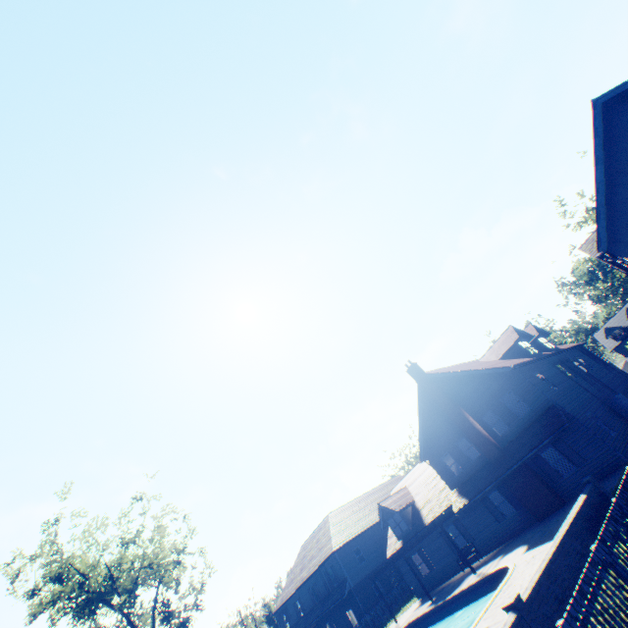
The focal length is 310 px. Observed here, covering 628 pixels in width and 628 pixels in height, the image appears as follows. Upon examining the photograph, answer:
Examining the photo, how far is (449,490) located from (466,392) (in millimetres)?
8292

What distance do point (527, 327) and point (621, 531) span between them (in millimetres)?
27462

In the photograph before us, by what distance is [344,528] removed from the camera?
37906mm

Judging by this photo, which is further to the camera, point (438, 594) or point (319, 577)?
point (319, 577)

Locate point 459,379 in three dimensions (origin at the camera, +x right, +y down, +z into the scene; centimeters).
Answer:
(1077, 482, 2320)

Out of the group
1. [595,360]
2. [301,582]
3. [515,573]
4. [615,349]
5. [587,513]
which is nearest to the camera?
[587,513]

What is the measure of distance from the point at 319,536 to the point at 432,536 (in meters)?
21.4

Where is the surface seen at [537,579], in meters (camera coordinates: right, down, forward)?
(6.28, 7.47, 8.84)

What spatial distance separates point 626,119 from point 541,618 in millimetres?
19067

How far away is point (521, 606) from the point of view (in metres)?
8.01

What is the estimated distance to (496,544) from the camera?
21.4m

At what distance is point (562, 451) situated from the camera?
60.7 feet

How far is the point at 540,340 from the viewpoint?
98.2 ft

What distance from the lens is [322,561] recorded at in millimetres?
35250

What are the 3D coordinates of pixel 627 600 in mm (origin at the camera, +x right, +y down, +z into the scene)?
(5679, 5181, 5688)

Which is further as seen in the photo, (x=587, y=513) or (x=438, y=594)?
(x=438, y=594)

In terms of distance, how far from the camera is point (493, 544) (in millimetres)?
21594

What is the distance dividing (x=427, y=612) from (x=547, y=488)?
10965 mm

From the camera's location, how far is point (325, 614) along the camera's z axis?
116 ft

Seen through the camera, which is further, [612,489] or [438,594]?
[438,594]

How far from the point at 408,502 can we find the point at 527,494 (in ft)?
38.2

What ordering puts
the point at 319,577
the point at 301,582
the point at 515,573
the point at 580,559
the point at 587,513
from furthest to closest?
the point at 301,582, the point at 319,577, the point at 515,573, the point at 587,513, the point at 580,559

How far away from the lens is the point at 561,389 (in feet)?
69.6
